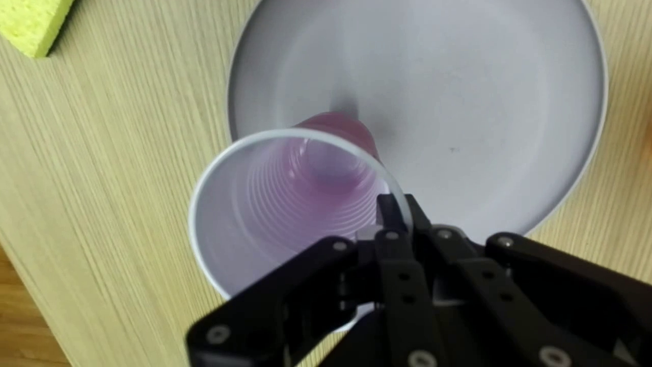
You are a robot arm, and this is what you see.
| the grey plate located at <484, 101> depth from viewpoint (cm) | 26.6 |
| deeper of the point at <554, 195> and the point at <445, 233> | point at <554, 195> |
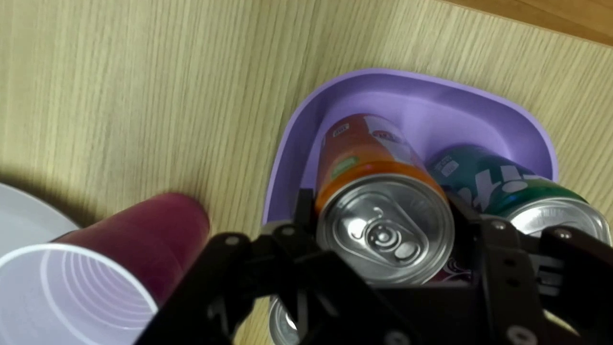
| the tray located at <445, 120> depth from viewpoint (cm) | 25.1 |
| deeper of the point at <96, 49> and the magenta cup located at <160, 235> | point at <96, 49> |
